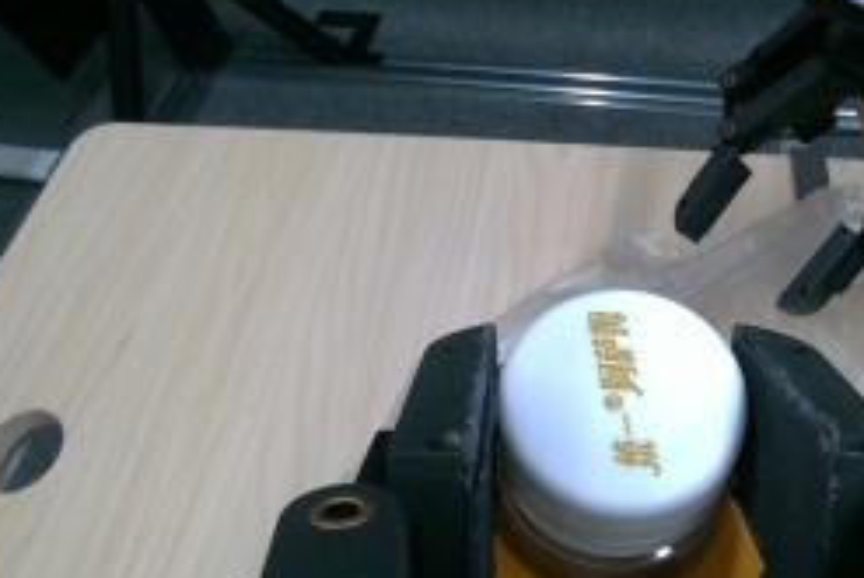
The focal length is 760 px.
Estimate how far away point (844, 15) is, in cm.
27.9
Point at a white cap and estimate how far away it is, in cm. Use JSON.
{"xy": [617, 383], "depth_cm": 9.3}
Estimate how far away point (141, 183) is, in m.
0.521
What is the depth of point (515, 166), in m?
0.497
